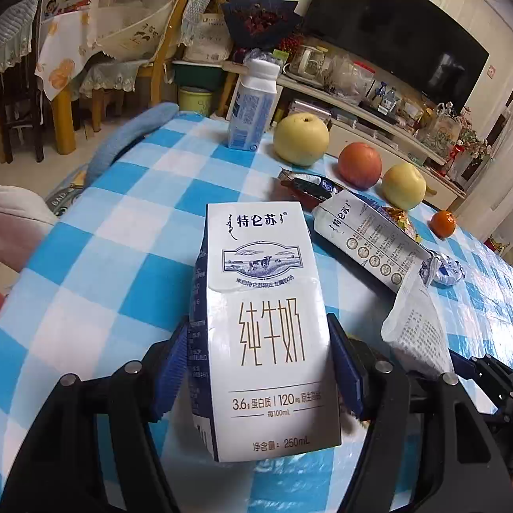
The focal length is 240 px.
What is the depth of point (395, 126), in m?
1.12
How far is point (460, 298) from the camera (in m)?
0.27
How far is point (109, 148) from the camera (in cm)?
25.0
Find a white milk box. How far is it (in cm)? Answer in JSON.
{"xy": [262, 316], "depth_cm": 9.8}
